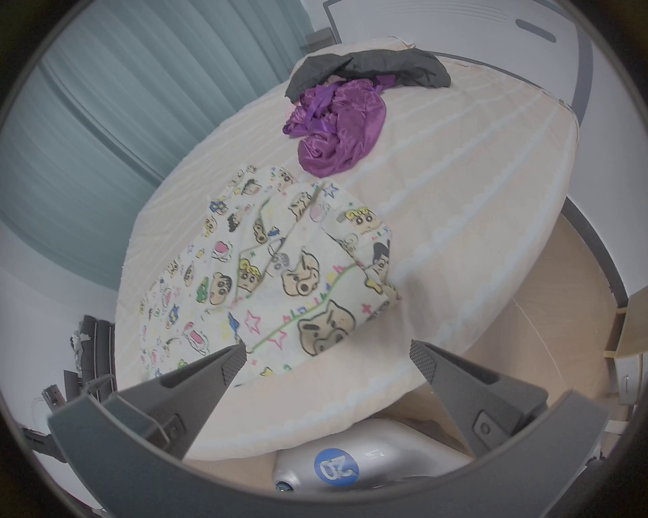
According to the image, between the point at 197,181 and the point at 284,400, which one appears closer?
the point at 284,400

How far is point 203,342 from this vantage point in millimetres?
211

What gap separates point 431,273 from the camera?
0.163 m

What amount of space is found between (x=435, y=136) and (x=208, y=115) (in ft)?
4.959

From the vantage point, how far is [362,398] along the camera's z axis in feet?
0.476

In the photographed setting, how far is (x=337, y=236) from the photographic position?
0.211m

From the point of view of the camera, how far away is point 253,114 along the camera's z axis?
2.038ft

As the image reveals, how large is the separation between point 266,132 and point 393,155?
0.418 meters

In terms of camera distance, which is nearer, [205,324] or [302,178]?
[205,324]

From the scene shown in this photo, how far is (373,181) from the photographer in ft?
0.767

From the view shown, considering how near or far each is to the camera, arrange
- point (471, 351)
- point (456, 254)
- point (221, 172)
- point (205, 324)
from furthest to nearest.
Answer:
point (221, 172) > point (205, 324) > point (456, 254) > point (471, 351)

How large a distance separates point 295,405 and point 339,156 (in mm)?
344

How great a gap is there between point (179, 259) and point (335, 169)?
0.390 m

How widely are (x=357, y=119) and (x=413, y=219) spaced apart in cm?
23.6

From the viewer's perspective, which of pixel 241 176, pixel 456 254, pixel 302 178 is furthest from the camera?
pixel 241 176

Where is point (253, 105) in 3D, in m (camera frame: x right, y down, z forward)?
(-0.380, -0.834, 0.720)

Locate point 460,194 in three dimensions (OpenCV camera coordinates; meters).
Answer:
(0.175, -0.082, 0.181)

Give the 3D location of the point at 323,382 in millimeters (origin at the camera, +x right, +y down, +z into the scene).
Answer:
(-1, 128, 157)

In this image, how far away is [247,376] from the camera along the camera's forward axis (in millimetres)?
173

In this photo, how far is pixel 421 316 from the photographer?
6.00 inches

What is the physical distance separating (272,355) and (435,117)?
0.475 metres

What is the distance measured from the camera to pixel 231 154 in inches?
18.83

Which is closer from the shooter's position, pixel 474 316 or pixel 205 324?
pixel 474 316
